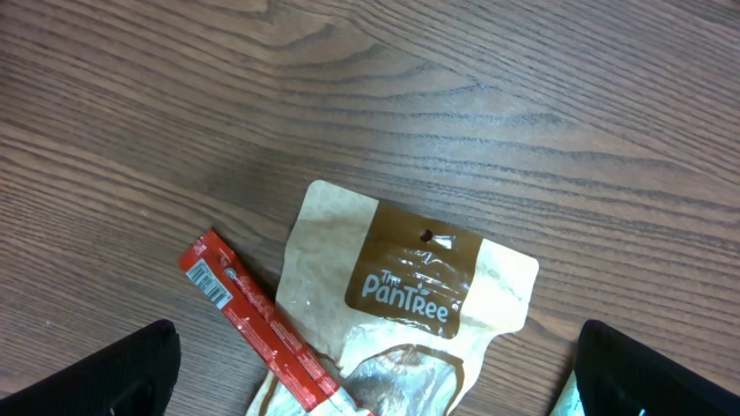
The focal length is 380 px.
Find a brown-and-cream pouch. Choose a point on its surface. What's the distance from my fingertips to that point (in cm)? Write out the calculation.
Where the fingertips would meet: pixel (367, 342), depth ≈ 9.5 cm
Brown-and-cream pouch: pixel (401, 290), depth ≈ 22.0 cm
Forward = object depth - fingertip depth = 22.0 - 9.5 = 12.5 cm
Right of the fingertips ≈ 1.9 cm
Down from the fingertips ≈ 1.4 cm
Total distance = sqrt(forward^2 + right^2 + down^2) = sqrt(12.5^2 + 1.9^2 + 1.4^2) = 12.7 cm
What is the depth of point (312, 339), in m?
0.229
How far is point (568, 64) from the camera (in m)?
0.223
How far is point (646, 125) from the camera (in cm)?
23.0
